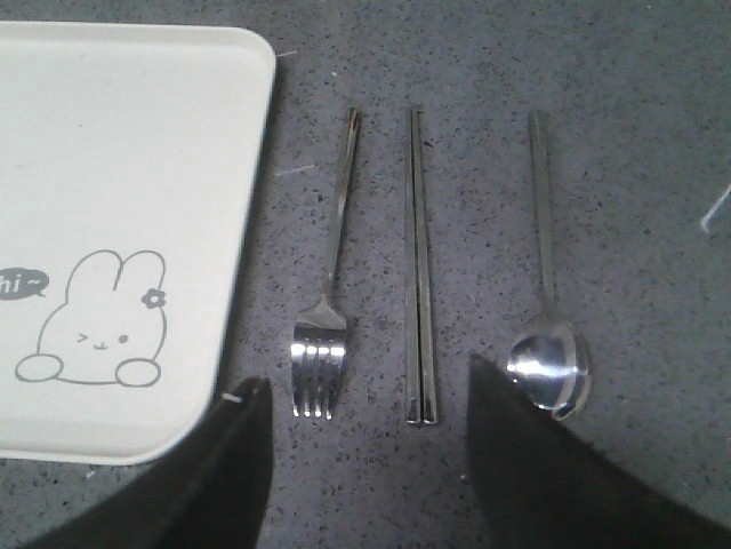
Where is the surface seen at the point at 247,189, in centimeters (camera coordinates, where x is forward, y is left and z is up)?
(30.6, 6.2, 3.9)

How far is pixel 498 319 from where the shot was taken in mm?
271

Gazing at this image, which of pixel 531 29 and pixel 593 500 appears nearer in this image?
pixel 593 500

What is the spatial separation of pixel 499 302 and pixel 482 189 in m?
0.07

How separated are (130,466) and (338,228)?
0.482ft

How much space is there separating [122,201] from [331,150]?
11.9cm

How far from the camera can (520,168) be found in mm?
316

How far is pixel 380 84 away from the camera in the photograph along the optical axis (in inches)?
13.86

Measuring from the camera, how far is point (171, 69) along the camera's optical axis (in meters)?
0.36

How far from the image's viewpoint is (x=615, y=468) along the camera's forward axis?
7.7 cm

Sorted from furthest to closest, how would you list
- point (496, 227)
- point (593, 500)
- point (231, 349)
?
point (496, 227) > point (231, 349) > point (593, 500)

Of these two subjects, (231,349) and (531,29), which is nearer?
(231,349)

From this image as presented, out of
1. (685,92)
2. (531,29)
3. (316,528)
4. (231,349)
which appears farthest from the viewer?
(531,29)

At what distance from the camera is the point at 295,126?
0.34 metres

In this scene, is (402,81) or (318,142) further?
(402,81)

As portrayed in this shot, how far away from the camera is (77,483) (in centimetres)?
23.9

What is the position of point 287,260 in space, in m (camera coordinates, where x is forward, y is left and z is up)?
(0.291, 0.039, 0.001)

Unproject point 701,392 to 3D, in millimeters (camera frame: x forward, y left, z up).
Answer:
(252, -151, -58)

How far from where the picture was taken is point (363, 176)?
0.32 m

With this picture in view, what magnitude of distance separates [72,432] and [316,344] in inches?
4.43

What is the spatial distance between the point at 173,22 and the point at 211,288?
0.21 metres

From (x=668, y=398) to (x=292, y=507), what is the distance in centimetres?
17.0

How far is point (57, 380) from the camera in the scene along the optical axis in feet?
0.86
